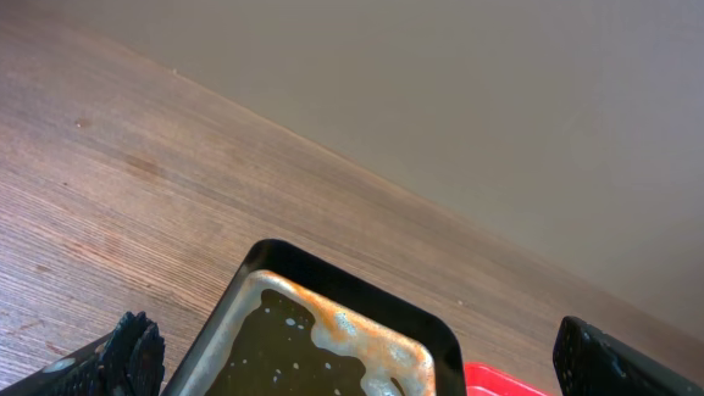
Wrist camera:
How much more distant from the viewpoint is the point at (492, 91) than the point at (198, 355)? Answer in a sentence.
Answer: The camera's distance to the point at (492, 91) is greater than its distance to the point at (198, 355) by 313 mm.
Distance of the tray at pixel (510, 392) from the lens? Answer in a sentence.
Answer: By my estimate, the tray at pixel (510, 392) is 356 mm from the camera.
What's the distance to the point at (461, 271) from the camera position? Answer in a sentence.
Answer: The depth of the point at (461, 271) is 511 mm.
